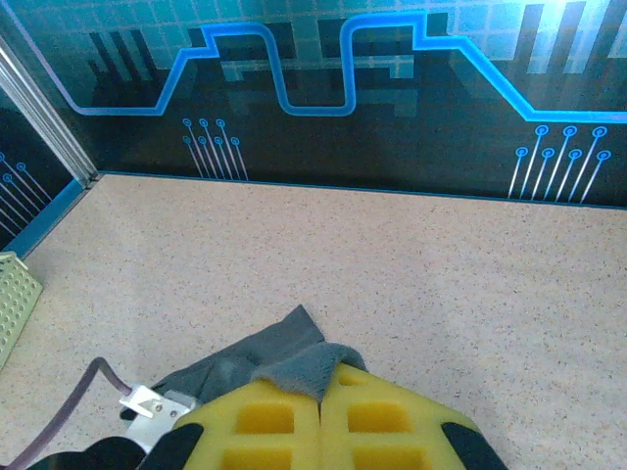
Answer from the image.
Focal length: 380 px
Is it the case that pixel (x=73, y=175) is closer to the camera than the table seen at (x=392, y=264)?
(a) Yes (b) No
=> (b)
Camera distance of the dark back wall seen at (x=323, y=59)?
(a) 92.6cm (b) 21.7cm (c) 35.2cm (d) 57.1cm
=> (d)
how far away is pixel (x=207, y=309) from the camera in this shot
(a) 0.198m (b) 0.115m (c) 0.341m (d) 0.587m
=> (d)
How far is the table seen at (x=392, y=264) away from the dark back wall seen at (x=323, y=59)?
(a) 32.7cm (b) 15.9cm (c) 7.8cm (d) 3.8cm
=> (a)
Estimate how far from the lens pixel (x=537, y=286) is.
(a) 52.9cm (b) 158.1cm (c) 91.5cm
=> (a)
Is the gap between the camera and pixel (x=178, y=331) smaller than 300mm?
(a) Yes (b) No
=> (b)
